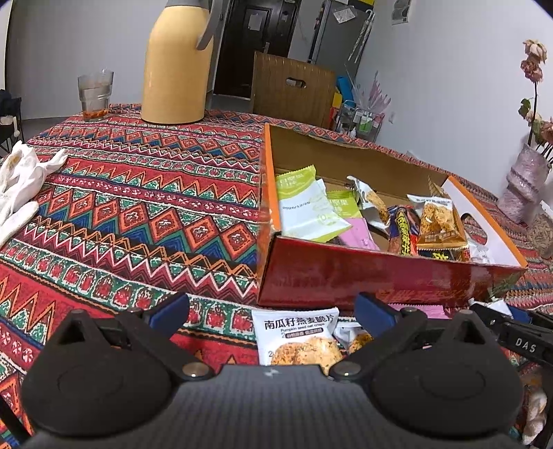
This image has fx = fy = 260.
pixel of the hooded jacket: not in frame
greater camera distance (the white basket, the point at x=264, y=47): not found
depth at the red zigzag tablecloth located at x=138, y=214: 23.2 centimeters
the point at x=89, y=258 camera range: 17.7 centimeters
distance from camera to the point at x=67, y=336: 6.5 centimeters
